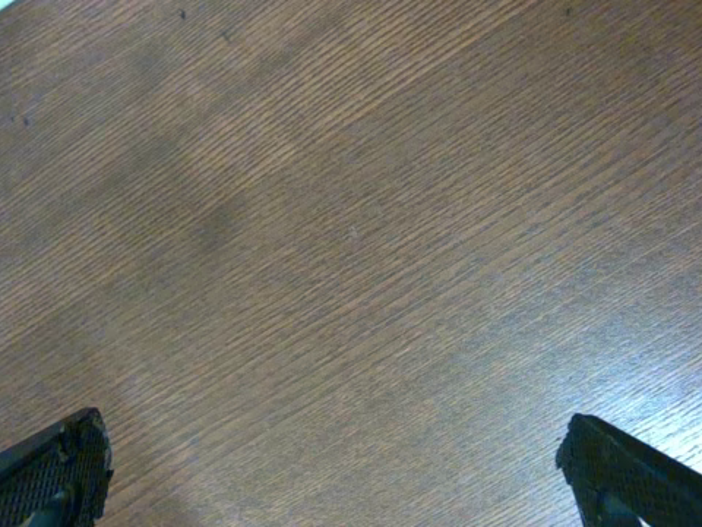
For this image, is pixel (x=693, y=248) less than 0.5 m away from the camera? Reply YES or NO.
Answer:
YES
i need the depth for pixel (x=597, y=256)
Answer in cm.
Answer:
about 22.1 cm
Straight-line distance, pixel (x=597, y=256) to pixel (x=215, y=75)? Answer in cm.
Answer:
about 20.1 cm
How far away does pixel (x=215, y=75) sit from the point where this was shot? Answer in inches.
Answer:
about 9.1 in
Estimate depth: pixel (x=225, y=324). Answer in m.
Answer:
about 0.227 m
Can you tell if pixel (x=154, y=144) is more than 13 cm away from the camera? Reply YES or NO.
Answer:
YES
